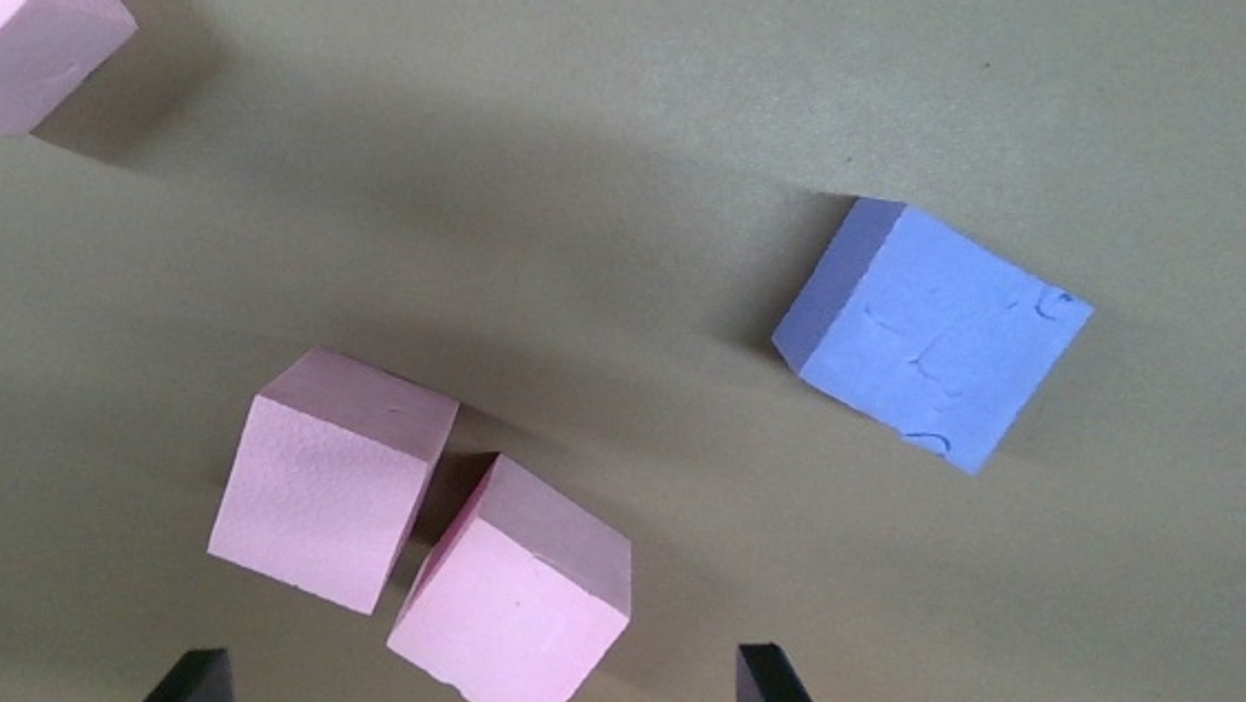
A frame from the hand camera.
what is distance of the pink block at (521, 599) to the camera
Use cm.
It's roughly 27.9cm from the lens.
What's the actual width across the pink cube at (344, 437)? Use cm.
I'd estimate 5.9cm.
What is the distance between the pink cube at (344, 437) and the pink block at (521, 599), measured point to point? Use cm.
Close to 7.8cm.
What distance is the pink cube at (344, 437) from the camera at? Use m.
Somewhere near 0.270m.
